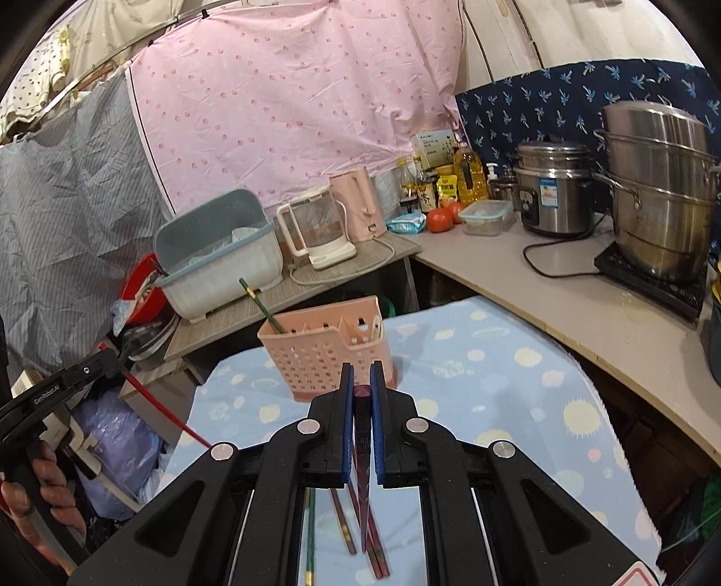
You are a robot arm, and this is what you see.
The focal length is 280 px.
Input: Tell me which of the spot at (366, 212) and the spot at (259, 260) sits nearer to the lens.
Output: The spot at (259, 260) is the nearer one.
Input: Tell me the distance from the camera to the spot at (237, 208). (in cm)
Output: Roughly 83.4 cm from the viewpoint.
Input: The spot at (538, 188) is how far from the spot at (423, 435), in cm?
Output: It's about 75.4 cm.
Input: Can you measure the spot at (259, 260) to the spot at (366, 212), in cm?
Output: Around 36.9 cm.
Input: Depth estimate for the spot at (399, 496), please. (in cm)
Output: It's about 27.4 cm away.
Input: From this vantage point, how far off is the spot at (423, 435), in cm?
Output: 7.1 cm, roughly.
